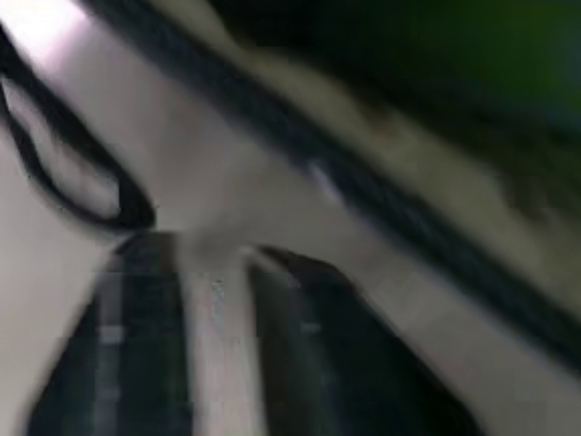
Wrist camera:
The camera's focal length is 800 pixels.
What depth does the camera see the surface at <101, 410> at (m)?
0.063 m.
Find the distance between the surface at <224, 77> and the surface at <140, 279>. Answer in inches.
0.9 in.
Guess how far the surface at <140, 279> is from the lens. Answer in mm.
78 mm.
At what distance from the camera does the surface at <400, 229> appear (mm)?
76 mm.
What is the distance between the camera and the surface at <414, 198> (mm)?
77 mm.
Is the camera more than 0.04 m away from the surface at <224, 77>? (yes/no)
Yes.
